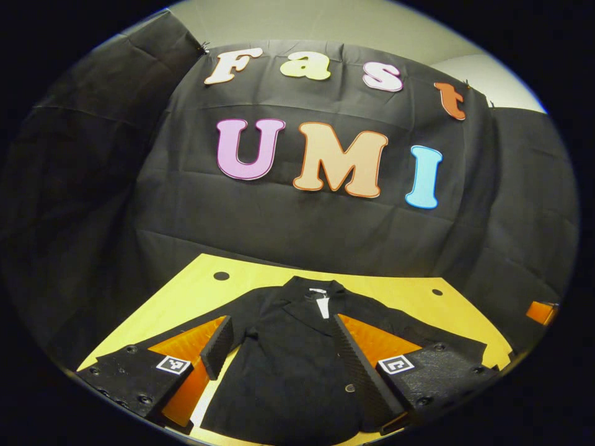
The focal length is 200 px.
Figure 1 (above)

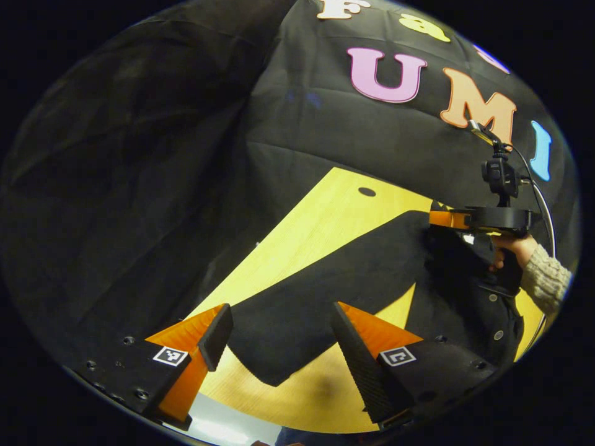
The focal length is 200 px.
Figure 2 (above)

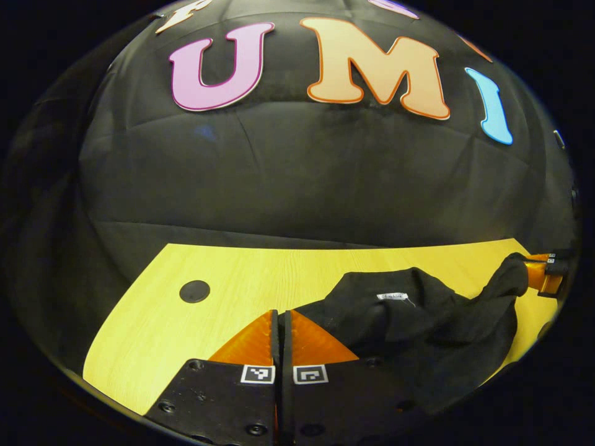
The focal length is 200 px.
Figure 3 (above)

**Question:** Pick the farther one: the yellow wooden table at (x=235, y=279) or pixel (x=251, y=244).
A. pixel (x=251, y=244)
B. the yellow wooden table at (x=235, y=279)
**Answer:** A. pixel (x=251, y=244)

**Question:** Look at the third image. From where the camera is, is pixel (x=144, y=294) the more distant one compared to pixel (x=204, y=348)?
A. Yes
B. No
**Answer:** A. Yes

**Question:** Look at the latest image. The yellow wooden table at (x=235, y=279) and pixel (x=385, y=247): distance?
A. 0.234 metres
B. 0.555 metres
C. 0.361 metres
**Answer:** C. 0.361 metres

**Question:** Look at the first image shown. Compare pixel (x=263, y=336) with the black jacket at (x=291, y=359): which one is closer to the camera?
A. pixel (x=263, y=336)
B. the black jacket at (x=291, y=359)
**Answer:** B. the black jacket at (x=291, y=359)

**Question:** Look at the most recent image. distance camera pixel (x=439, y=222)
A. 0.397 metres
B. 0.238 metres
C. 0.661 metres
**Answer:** A. 0.397 metres

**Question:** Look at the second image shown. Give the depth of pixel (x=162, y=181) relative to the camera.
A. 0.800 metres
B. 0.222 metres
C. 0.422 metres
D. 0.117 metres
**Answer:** C. 0.422 metres

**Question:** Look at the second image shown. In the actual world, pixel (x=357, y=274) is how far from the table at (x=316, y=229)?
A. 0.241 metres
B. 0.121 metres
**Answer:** B. 0.121 metres

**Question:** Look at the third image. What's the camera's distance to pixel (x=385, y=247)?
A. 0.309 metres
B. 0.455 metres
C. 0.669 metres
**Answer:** B. 0.455 metres

